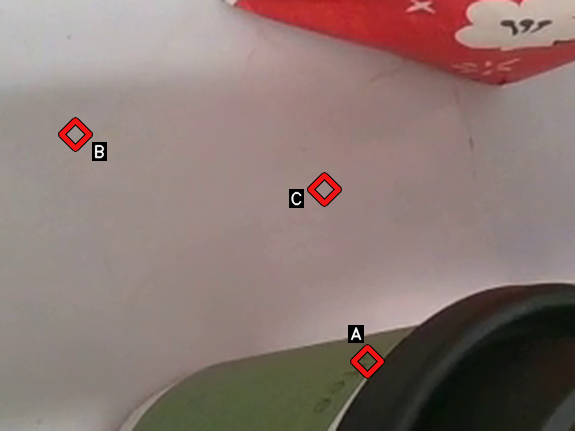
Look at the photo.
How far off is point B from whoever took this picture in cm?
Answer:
In camera coordinates, point B has a depth of 19.5cm.
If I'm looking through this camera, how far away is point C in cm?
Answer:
Looking through the camera, point C is about 23.0cm away.
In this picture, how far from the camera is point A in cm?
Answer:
From the lens, point A is about 11.8cm away.
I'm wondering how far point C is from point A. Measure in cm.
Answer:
The direct distance between point A and point C works out to 11.6cm.
